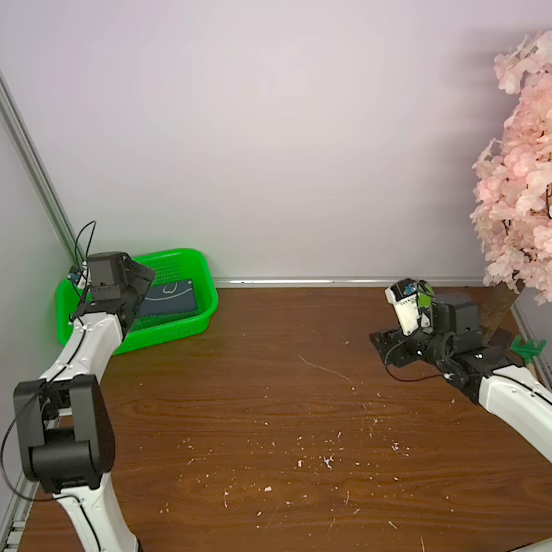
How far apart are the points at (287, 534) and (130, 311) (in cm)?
49.9
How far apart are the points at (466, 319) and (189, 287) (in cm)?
72.5
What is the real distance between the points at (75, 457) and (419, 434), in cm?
69.4
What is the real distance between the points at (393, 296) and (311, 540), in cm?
47.1
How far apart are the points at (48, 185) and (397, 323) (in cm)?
83.4
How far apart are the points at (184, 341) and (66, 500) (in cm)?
57.6
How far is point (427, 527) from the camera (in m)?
0.826
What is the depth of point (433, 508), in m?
0.858
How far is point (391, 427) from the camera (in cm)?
95.5
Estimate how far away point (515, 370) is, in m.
0.588
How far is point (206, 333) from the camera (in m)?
1.116
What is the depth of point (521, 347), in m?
1.072
